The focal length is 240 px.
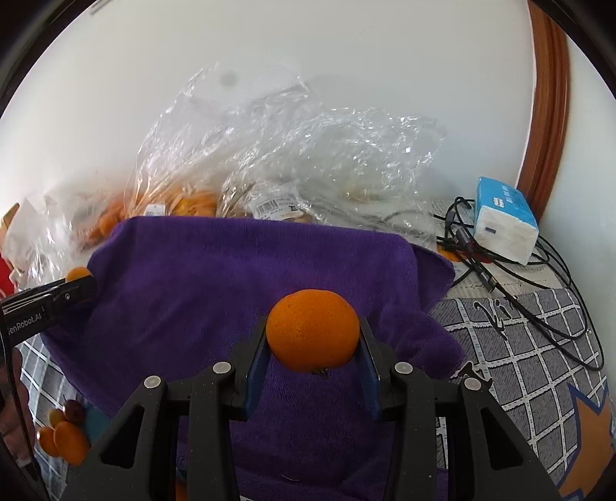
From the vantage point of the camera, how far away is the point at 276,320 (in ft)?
0.308

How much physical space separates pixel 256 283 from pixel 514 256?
0.307 meters

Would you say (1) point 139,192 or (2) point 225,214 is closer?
(2) point 225,214

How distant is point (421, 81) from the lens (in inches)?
9.51

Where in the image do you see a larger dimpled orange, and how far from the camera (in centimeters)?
(313, 336), 8.7 centimeters

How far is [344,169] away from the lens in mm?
271

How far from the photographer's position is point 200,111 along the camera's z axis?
0.234 metres

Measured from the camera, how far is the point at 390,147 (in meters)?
0.219

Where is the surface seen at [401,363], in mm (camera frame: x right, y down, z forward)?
(32, 36, 76)

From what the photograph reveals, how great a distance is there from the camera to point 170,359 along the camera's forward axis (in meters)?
0.149

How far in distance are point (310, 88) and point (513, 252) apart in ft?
1.119

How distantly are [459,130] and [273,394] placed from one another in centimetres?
41.9

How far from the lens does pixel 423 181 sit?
0.266 metres

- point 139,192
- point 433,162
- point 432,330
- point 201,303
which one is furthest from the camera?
point 433,162

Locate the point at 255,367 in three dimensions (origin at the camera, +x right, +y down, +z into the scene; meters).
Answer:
(-0.020, 0.037, 0.077)

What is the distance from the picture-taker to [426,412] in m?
0.052

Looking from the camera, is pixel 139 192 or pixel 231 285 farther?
pixel 139 192

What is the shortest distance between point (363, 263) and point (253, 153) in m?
0.201
